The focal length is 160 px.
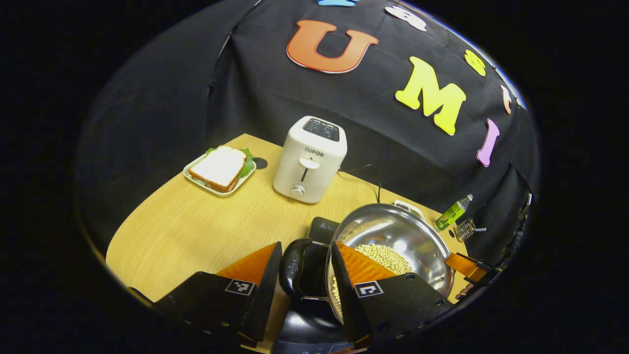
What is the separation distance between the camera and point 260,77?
43.4 centimetres

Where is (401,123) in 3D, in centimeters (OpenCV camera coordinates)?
(33.2, -23.7, 48.3)

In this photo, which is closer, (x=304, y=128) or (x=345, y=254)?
(x=345, y=254)

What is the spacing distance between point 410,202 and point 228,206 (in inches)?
22.85

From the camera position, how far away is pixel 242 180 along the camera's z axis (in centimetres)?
30.3

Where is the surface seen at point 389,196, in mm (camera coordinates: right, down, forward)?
(268, 70, 496)

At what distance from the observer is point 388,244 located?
0.235m

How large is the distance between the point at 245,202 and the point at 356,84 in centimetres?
52.2

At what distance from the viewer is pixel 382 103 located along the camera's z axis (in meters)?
0.456

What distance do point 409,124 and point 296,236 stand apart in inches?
22.49

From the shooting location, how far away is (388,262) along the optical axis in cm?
20.8

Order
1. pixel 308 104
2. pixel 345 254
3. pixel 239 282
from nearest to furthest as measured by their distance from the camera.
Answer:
pixel 239 282, pixel 345 254, pixel 308 104

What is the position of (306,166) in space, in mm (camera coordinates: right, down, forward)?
(-10, -23, 263)

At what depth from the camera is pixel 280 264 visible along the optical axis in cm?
11.5

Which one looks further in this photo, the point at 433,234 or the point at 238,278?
the point at 433,234

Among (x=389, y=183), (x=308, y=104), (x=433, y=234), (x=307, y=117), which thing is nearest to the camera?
(x=433, y=234)

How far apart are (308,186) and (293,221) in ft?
0.264

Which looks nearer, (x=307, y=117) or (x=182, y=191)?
(x=182, y=191)

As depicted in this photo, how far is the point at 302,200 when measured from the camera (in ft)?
1.057

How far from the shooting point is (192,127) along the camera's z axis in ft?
1.470

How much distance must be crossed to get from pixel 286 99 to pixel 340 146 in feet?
1.174

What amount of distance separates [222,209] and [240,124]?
0.454 meters

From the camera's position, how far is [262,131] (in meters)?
0.574
